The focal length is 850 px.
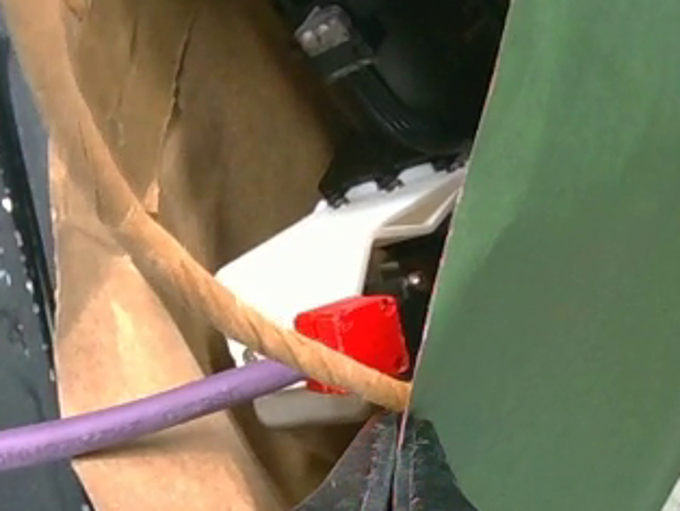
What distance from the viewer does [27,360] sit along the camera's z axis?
395 mm

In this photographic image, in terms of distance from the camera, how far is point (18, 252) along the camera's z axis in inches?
15.94

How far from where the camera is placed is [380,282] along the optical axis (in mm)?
199

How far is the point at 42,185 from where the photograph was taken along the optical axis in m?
0.415

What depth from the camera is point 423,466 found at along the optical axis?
0.115m

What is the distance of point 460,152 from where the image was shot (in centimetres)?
22.3
